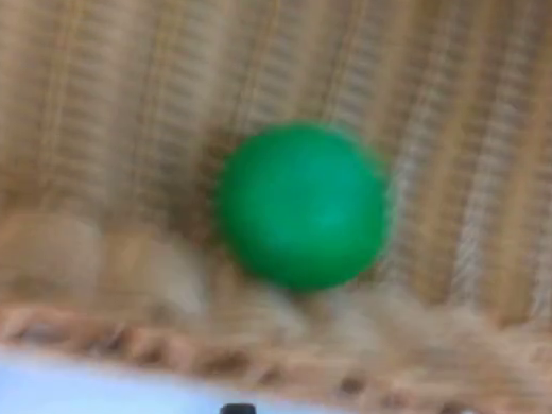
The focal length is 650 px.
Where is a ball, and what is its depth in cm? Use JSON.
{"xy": [300, 205], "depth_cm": 15.0}
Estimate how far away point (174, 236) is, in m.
0.176
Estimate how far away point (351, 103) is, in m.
0.188
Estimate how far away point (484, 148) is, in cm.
19.6
